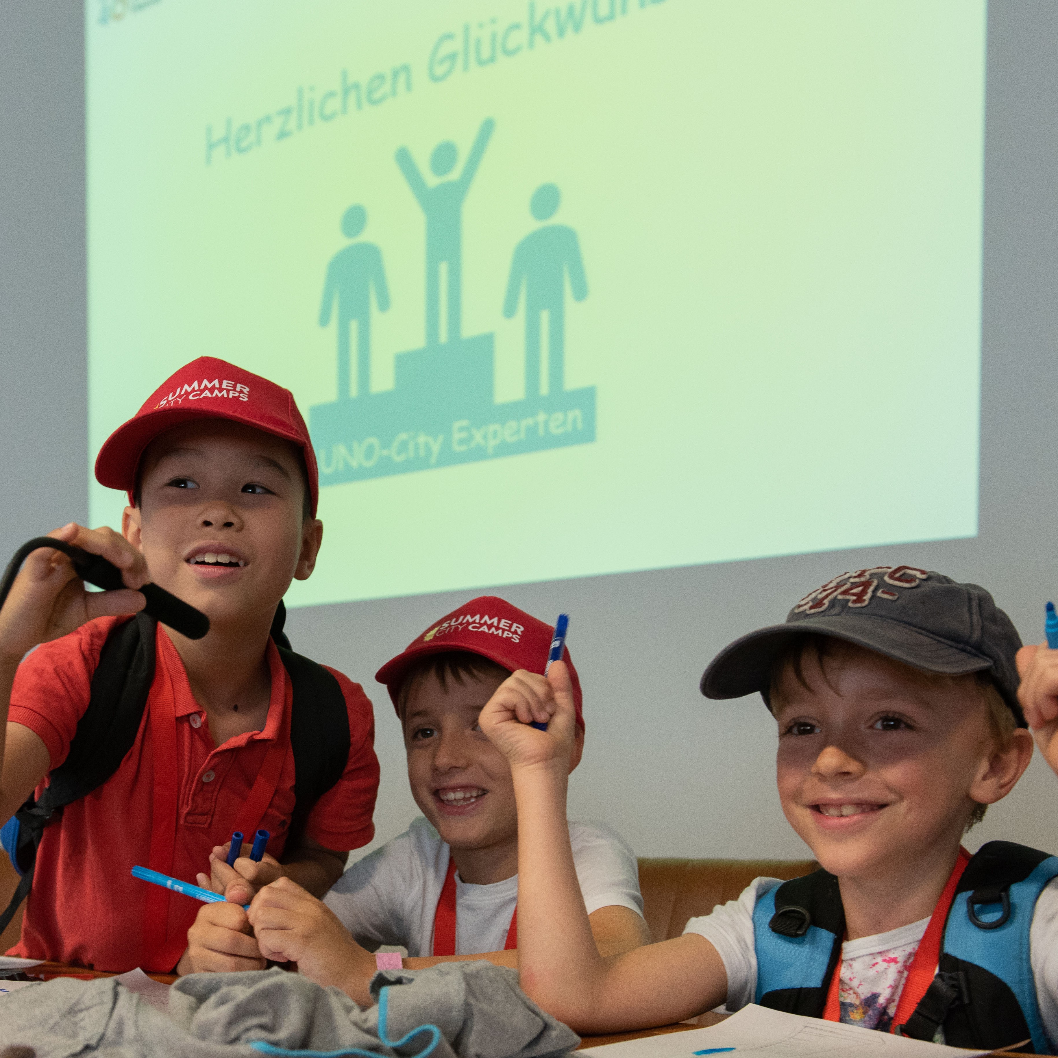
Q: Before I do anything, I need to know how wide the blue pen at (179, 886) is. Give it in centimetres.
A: 1
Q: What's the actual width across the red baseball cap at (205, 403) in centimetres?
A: 18
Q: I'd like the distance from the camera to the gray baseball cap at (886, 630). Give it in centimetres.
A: 140
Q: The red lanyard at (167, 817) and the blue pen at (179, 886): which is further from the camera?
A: red lanyard
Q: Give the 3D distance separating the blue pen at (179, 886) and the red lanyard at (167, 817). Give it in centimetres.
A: 23
